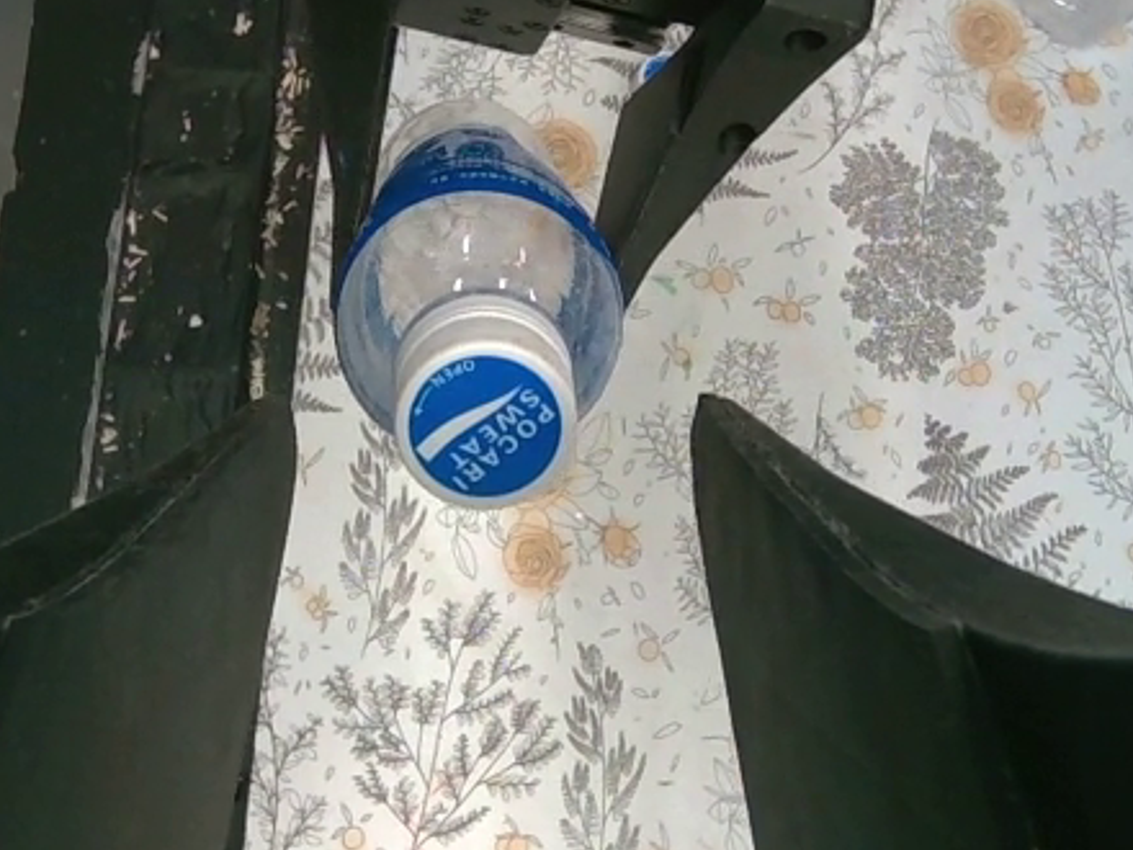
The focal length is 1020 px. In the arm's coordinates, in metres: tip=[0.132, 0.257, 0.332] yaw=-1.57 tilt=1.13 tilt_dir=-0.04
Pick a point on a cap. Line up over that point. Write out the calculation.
Cap: at (482, 379)
Where the gripper would land: (489, 427)
Error right in the picture ≈ -0.001 m
Error up in the picture ≈ 0.007 m
Picture right, in the arm's axes = (cos(yaw), sin(yaw)) = (cos(-1.57), sin(-1.57)) = (0.001, -1.000)
Picture up, in the arm's axes = (-sin(yaw), cos(yaw)) = (1.000, 0.001)
Move = error right * picture right + error up * picture up = -0.001 * (0.001, -1.000) + 0.007 * (1.000, 0.001) = (0.007, 0.001) m
New position = tip + move = (0.132, 0.257) + (0.007, 0.001) = (0.139, 0.258) m
Distance to move = sqrt(0.007^2 + 0.001^2) = 0.007 m
Lined up already (within 0.02 m)? 0.007 < 0.02, so yes
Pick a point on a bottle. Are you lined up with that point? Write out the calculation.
Bottle: at (482, 289)
Where the gripper would land: (489, 427)
Error right in the picture ≈ 0.000 m
Error up in the picture ≈ 0.027 m
Picture right, in the arm's axes = (cos(yaw), sin(yaw)) = (cos(-1.57), sin(-1.57)) = (0.001, -1.000)
Picture up, in the arm's axes = (-sin(yaw), cos(yaw)) = (1.000, 0.001)
Move = error right * picture right + error up * picture up = 0.000 * (0.001, -1.000) + 0.027 * (1.000, 0.001) = (0.027, 0.000) m
New position = tip + move = (0.132, 0.257) + (0.027, 0.000) = (0.159, 0.257) m
Distance to move = sqrt(0.027^2 + 0.000^2) = 0.027 m
Lined up (within 0.02 m)? 0.027 >= 0.02, so no
